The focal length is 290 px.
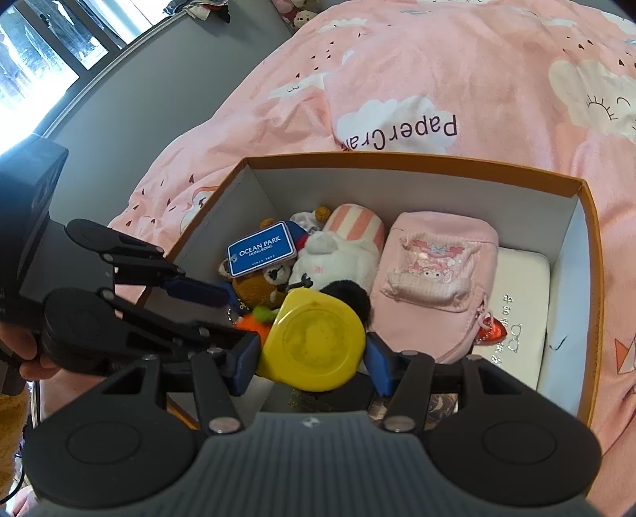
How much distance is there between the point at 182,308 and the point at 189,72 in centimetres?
150.3

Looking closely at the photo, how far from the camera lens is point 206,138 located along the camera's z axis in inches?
18.10

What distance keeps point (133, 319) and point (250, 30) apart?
1900mm

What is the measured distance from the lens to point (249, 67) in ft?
4.686

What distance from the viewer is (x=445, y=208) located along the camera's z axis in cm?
20.9

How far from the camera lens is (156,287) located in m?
0.218

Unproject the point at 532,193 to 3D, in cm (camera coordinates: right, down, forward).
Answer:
(14.4, -5.0, 15.2)

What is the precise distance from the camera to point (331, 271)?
0.678ft

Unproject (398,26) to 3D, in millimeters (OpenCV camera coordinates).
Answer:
(130, -369, 326)

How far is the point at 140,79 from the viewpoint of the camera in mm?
1024

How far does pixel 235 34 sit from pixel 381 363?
187.6 centimetres

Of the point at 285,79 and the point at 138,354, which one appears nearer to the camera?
the point at 138,354

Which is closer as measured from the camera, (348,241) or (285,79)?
(348,241)

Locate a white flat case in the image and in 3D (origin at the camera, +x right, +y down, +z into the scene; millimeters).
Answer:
(516, 313), at (146, 31, 177)

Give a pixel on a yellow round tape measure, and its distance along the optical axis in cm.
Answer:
[315, 338], 13.3 cm

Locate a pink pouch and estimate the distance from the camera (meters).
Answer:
(437,262), 0.197 meters

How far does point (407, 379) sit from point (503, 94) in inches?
12.00

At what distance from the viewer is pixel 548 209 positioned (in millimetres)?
154

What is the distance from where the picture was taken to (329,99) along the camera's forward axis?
37.5 centimetres

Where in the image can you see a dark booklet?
(319, 397)

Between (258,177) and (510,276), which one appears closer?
(510,276)
